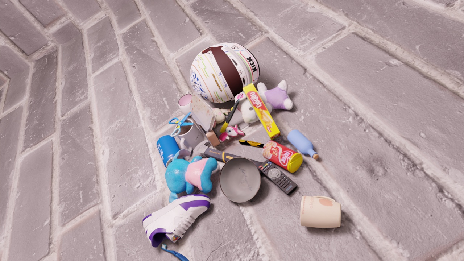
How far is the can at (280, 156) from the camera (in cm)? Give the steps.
Edge pixels: (263, 147), (300, 165)
Actual size parallel to the image plane ~ 13.7 cm
Apparent size = sqrt((300 - 263)**2 + (165 - 147)**2) = 41 px
Focal length ~ 330 px
Depth = focal length * actual size / apparent size = 330 * 13.7 / 41 = 110.3 cm
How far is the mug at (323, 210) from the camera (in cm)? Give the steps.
Edge pixels: (300, 211), (341, 211)
Actual size parallel to the image plane ~ 11.5 cm
Apparent size = 341 - 300 = 41 px
Depth = focal length * actual size / apparent size = 330 * 11.5 / 41 = 92.6 cm
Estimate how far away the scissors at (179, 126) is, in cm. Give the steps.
Edge pixels: (168, 122), (190, 114)
Actual size parallel to the image plane ~ 9.0 cm
Apparent size = sqrt((190 - 168)**2 + (122 - 114)**2) = 23 px
Depth = focal length * actual size / apparent size = 330 * 9.0 / 23 = 129.1 cm
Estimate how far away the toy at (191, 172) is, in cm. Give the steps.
Edge pixels: (177, 151), (177, 198)
Actual size parallel to the image plane ~ 16.6 cm
Apparent size = 198 - 151 = 47 px
Depth = focal length * actual size / apparent size = 330 * 16.6 / 47 = 116.6 cm
